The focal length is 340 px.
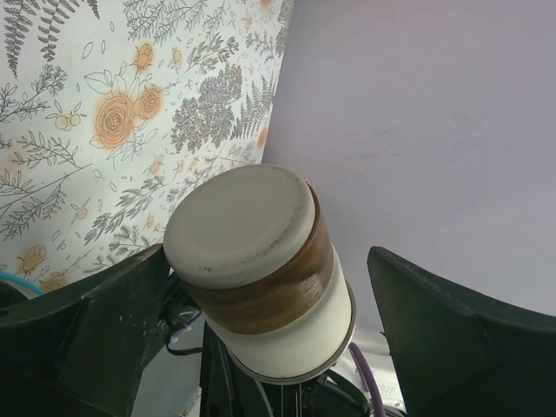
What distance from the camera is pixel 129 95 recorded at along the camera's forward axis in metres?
0.268

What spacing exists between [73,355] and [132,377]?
0.128 ft

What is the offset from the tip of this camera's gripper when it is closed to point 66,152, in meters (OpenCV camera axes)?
(-0.140, -0.059, 0.083)

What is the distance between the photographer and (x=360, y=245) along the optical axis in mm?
714

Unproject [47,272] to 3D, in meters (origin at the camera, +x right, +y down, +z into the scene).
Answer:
(-0.170, 0.046, 0.256)

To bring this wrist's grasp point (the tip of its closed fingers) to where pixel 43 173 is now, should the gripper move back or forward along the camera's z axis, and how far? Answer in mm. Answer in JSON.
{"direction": "forward", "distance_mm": 72}

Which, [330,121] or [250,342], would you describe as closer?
[250,342]

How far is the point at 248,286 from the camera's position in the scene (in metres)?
0.118

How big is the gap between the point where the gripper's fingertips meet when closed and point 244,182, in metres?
0.033

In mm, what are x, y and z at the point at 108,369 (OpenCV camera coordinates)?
(-46, 45, 95)

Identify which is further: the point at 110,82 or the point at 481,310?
the point at 110,82

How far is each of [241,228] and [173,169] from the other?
26.4cm

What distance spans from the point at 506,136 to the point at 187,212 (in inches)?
22.54

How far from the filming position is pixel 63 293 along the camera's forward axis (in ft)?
0.295

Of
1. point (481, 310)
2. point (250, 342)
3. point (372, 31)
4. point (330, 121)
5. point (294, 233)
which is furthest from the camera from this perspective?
point (330, 121)

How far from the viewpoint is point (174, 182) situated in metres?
0.382

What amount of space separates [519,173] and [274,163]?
0.427 m

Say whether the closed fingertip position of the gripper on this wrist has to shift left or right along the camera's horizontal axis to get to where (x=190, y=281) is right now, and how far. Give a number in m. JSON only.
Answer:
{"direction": "left", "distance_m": 0.028}

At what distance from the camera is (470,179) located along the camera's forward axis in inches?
22.72

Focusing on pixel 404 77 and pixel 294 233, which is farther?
pixel 404 77

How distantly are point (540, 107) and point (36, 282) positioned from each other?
0.659 m

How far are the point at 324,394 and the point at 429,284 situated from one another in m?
0.252

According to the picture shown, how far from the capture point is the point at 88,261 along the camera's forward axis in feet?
0.964

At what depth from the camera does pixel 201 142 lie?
1.327 ft

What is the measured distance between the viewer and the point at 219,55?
372mm

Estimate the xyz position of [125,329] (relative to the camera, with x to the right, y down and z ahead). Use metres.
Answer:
(-0.046, 0.037, 0.106)

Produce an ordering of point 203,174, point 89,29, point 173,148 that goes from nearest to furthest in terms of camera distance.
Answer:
1. point 89,29
2. point 173,148
3. point 203,174
